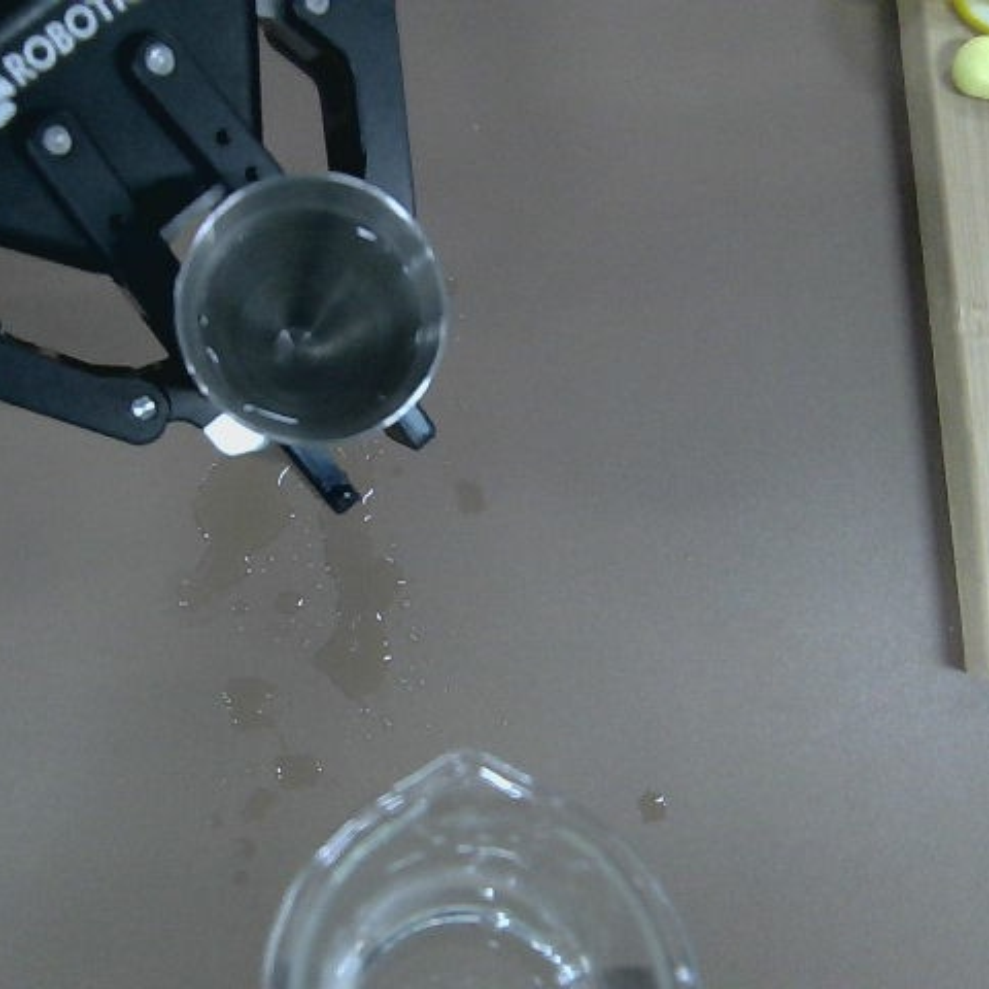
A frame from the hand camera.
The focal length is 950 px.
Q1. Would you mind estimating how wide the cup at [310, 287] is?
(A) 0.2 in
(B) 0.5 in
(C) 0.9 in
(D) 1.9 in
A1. (D)

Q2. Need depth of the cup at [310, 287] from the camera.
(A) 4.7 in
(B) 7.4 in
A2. (B)

